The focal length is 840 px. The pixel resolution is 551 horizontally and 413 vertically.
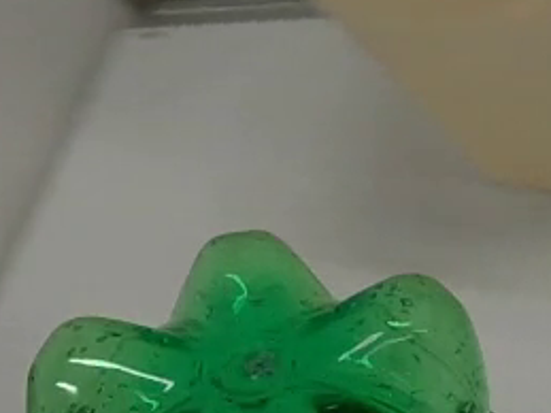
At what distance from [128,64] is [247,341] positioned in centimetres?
90.5

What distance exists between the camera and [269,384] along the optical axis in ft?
0.318

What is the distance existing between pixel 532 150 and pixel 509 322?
11.5 centimetres

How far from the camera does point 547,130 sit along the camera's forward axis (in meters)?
0.491

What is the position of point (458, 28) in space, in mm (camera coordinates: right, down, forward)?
(91, -87, 426)

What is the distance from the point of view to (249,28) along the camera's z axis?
2.906 ft

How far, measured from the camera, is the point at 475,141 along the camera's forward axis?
551 millimetres

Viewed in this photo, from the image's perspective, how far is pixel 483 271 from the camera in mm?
582

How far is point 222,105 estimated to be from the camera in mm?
851

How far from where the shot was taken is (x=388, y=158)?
687 millimetres

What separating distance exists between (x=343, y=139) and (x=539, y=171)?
0.697ft

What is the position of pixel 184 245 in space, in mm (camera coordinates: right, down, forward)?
(-83, 38, 781)

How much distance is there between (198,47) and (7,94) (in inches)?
7.95

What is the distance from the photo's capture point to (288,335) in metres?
0.103

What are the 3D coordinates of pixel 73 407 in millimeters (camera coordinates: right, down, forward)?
(-24, 24, 99)

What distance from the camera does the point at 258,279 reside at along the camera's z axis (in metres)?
0.109

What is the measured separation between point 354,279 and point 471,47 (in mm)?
253
